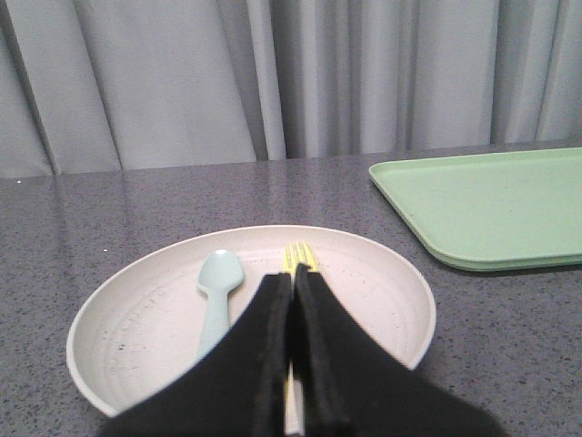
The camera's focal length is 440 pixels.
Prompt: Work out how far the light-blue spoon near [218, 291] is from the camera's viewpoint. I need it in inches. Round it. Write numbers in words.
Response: twelve inches

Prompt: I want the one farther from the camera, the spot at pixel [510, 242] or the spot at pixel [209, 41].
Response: the spot at pixel [209, 41]

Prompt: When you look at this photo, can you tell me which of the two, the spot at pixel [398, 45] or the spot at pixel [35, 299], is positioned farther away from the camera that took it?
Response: the spot at pixel [398, 45]

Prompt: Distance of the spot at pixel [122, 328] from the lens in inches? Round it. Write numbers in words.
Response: eleven inches

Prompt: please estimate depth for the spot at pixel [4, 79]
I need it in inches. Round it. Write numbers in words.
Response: twenty-three inches

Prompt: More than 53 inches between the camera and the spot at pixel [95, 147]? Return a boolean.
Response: false

